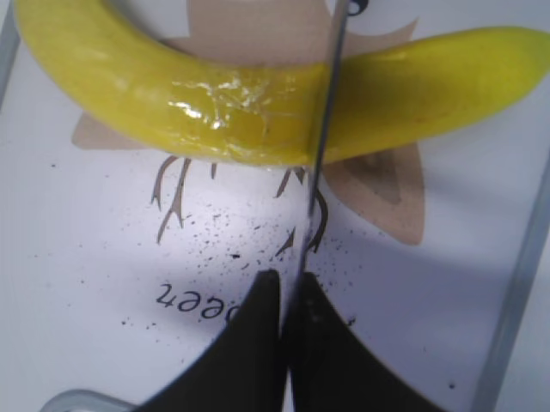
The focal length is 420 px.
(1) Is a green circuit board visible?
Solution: no
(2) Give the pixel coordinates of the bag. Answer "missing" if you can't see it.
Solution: missing
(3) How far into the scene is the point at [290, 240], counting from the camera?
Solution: 14.9 cm
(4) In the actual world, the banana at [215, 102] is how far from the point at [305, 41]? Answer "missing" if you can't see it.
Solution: 4.9 cm
